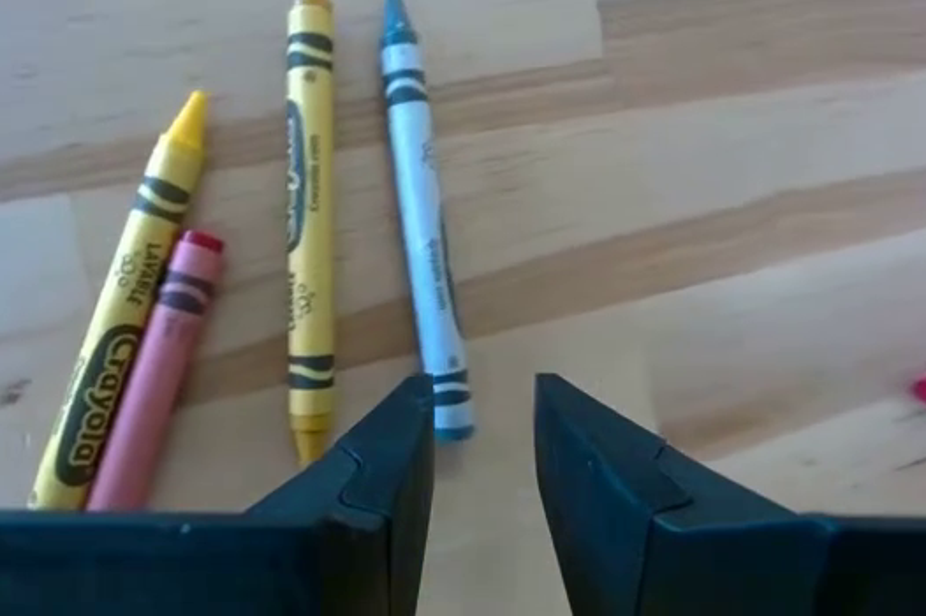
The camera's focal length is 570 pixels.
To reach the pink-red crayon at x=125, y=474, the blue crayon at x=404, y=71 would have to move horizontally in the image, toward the left.
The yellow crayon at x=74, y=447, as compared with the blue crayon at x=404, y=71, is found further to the left in the image.
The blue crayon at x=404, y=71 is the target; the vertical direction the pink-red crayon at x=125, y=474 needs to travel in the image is up.
